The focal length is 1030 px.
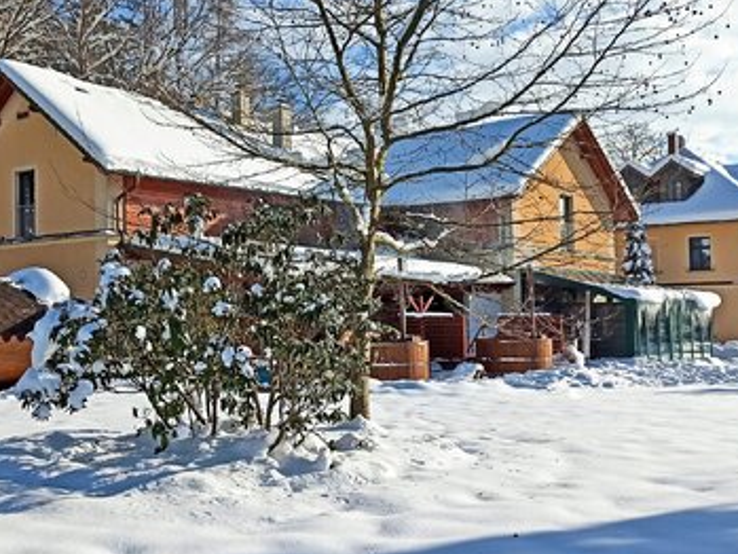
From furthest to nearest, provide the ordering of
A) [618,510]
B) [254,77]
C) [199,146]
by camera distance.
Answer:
[199,146], [254,77], [618,510]

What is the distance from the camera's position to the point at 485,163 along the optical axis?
9056mm

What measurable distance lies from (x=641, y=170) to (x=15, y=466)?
1144 inches

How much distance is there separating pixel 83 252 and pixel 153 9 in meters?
15.9

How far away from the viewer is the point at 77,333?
7.69 meters

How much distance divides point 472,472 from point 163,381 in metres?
2.43

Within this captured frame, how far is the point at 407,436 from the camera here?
9457 millimetres

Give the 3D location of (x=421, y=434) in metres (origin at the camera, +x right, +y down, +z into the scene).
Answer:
(0.50, 1.50, 9.86)

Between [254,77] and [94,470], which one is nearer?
[94,470]

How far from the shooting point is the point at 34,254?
22166mm

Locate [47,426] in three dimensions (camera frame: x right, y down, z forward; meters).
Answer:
(-3.26, 1.51, 10.45)

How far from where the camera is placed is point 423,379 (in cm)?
1837

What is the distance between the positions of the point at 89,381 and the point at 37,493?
1.27 meters

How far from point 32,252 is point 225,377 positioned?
52.9ft

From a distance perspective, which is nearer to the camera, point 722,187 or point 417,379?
point 417,379

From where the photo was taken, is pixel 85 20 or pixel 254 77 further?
pixel 85 20

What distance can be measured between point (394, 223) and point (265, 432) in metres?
3.07

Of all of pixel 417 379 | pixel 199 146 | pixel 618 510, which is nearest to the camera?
pixel 618 510

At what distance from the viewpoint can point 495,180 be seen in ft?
37.0

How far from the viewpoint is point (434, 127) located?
9.54 meters

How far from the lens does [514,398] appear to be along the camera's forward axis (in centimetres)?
1473

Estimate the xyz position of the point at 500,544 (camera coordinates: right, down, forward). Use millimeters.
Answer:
(713, 1455, 5641)

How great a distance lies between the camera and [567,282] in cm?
2667
